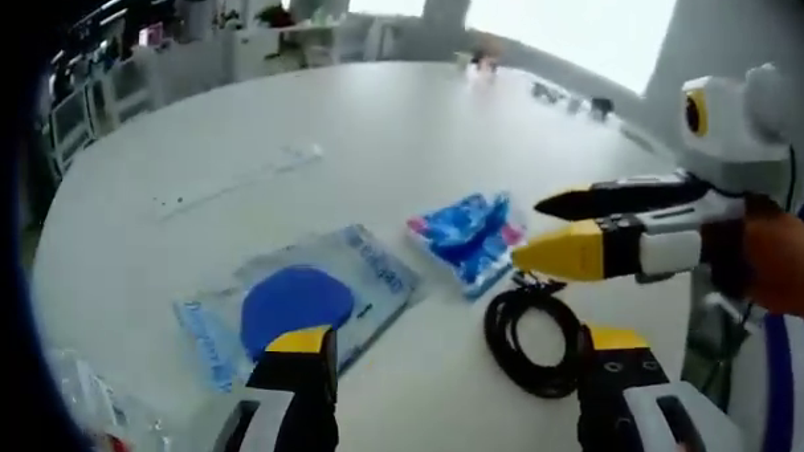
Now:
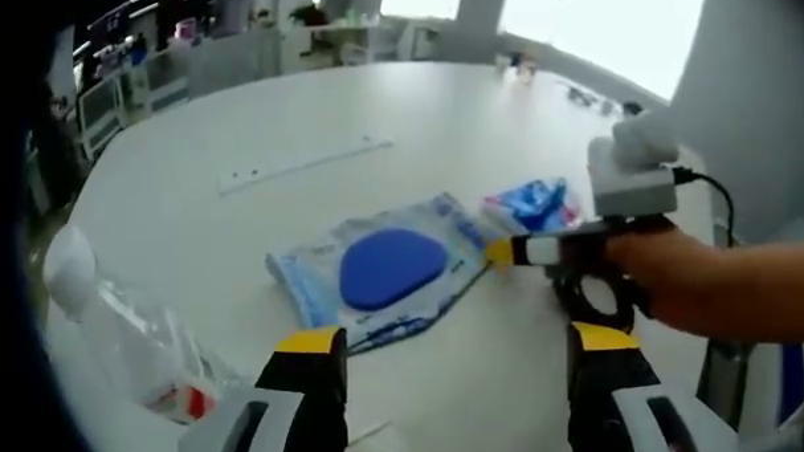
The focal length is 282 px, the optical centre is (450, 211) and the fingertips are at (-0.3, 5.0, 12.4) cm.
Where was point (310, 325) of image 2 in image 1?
[211, 378]
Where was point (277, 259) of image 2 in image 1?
[181, 307]
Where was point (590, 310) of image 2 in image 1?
[521, 359]
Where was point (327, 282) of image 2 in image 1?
[231, 330]
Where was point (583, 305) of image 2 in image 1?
[514, 352]
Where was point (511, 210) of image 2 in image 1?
[431, 238]
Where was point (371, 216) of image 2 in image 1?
[277, 252]
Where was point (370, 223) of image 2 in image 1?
[275, 260]
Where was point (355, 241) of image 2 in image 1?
[258, 283]
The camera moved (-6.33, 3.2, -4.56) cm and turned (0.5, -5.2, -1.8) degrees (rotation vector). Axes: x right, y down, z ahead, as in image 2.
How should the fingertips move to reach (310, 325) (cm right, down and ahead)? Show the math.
In image 1: (211, 378)
Lens distortion: too large to triangulate
Depth: about 18.4 cm
Right of the camera: about -10.7 cm
Down from the camera: about 8.7 cm
Offset = (right, down, depth) - fingertips = (-10.7, 8.7, 18.4) - (-0.3, 5.0, 12.4) = (-10.4, 3.7, 6.0) cm
Between the fingers? no
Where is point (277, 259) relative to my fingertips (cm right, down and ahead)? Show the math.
In image 1: (181, 307)
Lens distortion: too large to triangulate
Depth: about 20.9 cm
Right of the camera: about -15.0 cm
Down from the camera: about 4.1 cm
Offset = (right, down, depth) - fingertips = (-15.0, 4.1, 20.9) - (-0.3, 5.0, 12.4) = (-14.7, -0.9, 8.5) cm
Between the fingers? no
